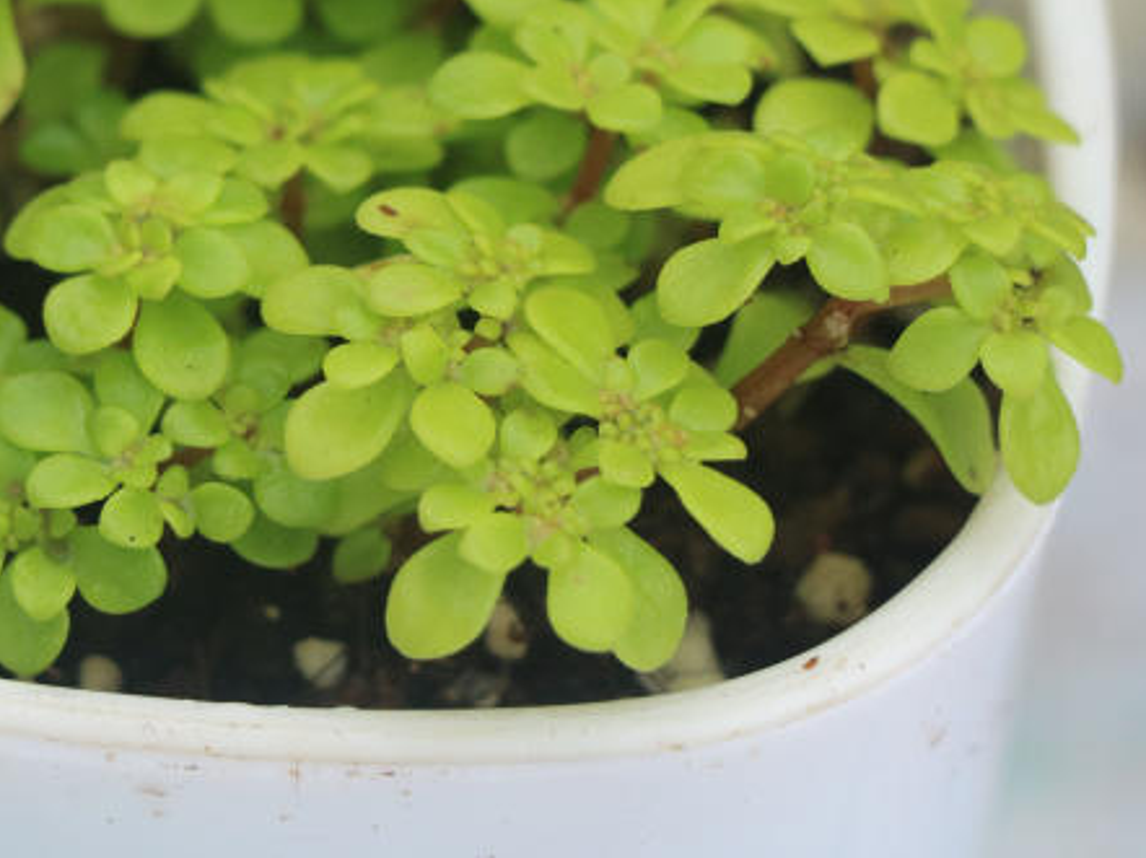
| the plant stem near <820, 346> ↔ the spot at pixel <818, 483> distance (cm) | 2.5 |
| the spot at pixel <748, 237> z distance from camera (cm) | 18.2 |
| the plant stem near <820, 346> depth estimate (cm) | 19.0 |
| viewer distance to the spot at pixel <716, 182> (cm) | 18.4 |
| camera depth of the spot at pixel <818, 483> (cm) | 21.3 |
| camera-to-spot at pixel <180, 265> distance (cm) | 18.6 |
